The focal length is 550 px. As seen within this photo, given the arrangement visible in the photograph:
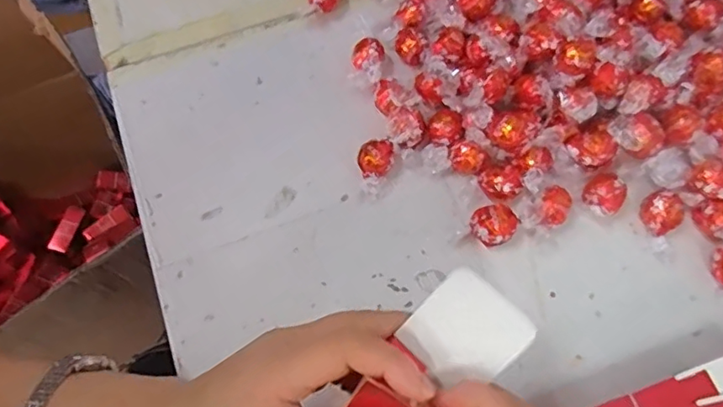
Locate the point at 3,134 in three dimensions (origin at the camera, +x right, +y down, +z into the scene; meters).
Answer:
(-0.648, -0.126, 0.974)

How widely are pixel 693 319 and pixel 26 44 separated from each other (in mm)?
956

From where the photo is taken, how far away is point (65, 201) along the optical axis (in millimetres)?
1137

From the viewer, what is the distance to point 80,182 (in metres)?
1.123

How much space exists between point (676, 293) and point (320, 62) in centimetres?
32.9

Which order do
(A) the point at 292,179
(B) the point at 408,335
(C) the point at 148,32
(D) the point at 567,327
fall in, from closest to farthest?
(B) the point at 408,335 → (D) the point at 567,327 → (A) the point at 292,179 → (C) the point at 148,32

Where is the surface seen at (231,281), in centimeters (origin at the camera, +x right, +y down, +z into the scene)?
(-9.6, 5.7, 40.7)

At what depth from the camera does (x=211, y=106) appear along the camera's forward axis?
0.468 meters

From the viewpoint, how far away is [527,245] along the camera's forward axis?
0.417m

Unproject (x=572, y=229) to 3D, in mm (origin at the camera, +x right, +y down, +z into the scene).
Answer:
(158, 19, 421)

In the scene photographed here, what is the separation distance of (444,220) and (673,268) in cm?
16.7

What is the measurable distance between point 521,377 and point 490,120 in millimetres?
182

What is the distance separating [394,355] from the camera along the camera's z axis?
0.772 feet

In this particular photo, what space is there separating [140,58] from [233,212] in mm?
177

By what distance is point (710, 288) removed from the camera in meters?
0.405

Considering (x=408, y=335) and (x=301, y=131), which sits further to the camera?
(x=301, y=131)

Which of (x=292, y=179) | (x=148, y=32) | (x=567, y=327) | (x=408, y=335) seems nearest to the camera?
(x=408, y=335)

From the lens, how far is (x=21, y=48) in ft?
2.813

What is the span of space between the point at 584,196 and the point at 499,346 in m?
0.210

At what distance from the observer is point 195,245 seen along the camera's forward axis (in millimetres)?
420

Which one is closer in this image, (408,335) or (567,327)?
(408,335)

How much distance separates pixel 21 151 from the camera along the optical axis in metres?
1.014

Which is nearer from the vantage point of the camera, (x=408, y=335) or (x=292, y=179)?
(x=408, y=335)
